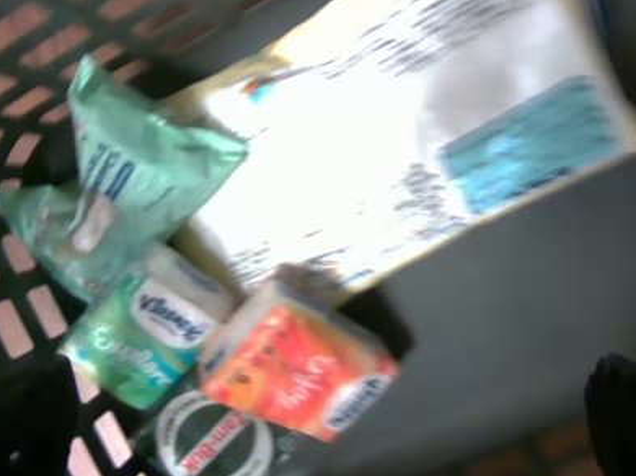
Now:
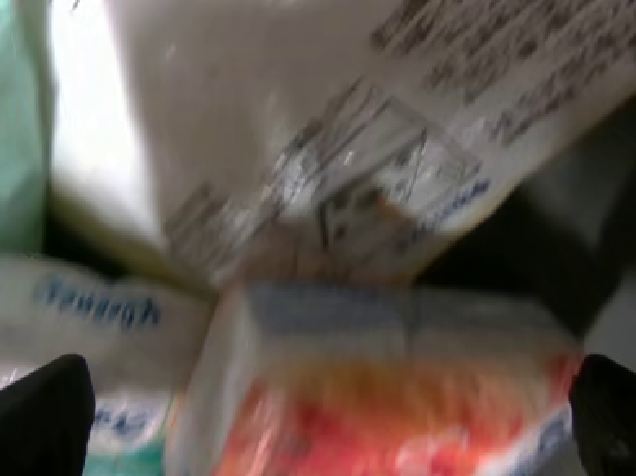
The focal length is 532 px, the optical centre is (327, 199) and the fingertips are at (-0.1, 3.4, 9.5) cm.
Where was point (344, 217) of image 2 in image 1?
[313, 268]
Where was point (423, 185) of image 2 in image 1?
[346, 264]
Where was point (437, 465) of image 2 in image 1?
[323, 375]
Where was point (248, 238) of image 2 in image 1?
[271, 268]
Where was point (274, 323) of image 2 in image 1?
[284, 292]
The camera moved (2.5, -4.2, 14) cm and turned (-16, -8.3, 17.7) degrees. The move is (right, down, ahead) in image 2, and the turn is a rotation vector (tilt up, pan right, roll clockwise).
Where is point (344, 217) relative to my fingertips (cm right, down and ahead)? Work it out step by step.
Match in image 1: (313, 268)
Lens distortion: small
Without the rotation = (313, 268) rotated by (16, 8.3, -17.7) degrees = (389, 109)
Shift in y = 109 - 217 = -108 px
Pixels from centre = 109 - 199 = -90 px
Depth = (focal length * move down - pixels from centre * move ahead) / shift = (532 * (-4.2) - (-90) * 14) / (-108) = (-2234.4 - (-1260)) / (-108) = -974.4 / (-108) = 9.0 cm
Right of the camera = (x - centre x) * depth / focal length = (344 - 327) * 9.0 / 532 = 0.3 cm
Down from the camera = (y - centre y) * depth / focal length = (217 - 199) * 9.0 / 532 = 0.3 cm
Offset = (right, down, depth) - fingertips = (0.3, 0.3, 9.0) - (-0.1, 3.4, 9.5) = (0.4, -3.1, -0.5) cm
Is that point where the fingertips would close? no
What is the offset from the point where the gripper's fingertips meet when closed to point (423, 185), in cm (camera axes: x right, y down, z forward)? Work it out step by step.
Match in image 1: (346, 264)
Lens distortion: small
Without the rotation = (346, 264) rotated by (16, 8.3, -17.7) degrees = (420, 95)
Shift in y = 95 - 185 = -90 px
Pixels from centre = 95 - 199 = -104 px
Depth = (focal length * move down - pixels from centre * move ahead) / shift = (532 * (-4.2) - (-104) * 14) / (-90) = (-2234.4 - (-1456)) / (-90) = -778.4 / (-90) = 8.6 cm
Right of the camera = (x - centre x) * depth / focal length = (423 - 327) * 8.6 / 532 = 1.6 cm
Down from the camera = (y - centre y) * depth / focal length = (185 - 199) * 8.6 / 532 = -0.2 cm
Offset = (right, down, depth) - fingertips = (1.6, -0.2, 8.6) - (-0.1, 3.4, 9.5) = (1.7, -3.6, -0.9) cm
Is that point where the fingertips would close? no
